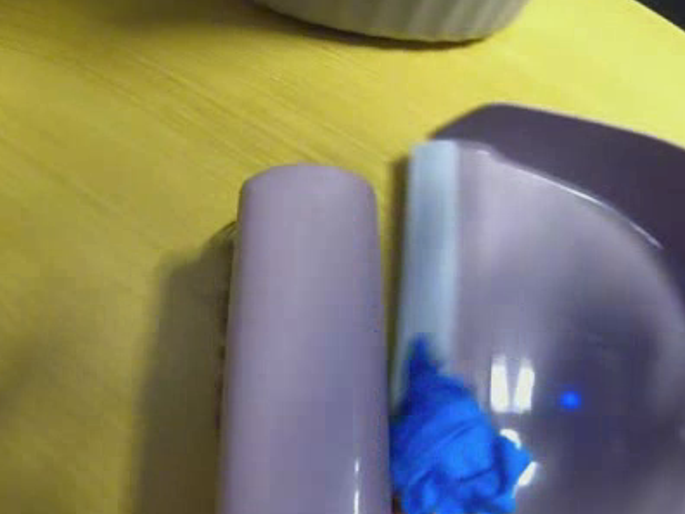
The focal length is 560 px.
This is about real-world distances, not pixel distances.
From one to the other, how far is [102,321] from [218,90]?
0.12 meters

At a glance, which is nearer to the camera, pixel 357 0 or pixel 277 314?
pixel 277 314

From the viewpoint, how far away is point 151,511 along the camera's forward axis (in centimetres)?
13.6

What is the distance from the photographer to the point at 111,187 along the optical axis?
0.19m

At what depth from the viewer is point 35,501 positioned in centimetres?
13.0

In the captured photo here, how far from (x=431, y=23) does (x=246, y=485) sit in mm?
251

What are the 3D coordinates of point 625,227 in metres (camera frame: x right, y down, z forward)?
(0.124, -0.021, 0.225)

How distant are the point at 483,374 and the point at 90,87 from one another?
0.20 m

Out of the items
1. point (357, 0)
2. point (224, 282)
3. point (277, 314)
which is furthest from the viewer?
point (357, 0)

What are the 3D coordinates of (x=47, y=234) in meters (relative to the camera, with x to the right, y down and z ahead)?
(-0.100, -0.014, 0.173)

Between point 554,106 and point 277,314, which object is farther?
point 554,106

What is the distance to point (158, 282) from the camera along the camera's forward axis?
6.81 inches

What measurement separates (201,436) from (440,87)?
0.670 ft

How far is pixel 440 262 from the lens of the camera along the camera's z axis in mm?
191

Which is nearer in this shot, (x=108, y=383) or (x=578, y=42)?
(x=108, y=383)

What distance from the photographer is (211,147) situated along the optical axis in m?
0.20

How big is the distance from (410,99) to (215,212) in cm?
11.1

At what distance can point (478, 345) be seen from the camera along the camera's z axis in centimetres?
18.3

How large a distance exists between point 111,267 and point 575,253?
0.567 feet

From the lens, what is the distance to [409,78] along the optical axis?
25.1cm

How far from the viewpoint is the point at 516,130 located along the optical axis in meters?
0.22

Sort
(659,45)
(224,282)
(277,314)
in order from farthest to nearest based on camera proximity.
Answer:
1. (659,45)
2. (224,282)
3. (277,314)

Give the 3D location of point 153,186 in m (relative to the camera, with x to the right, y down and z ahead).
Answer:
(-0.067, -0.031, 0.191)
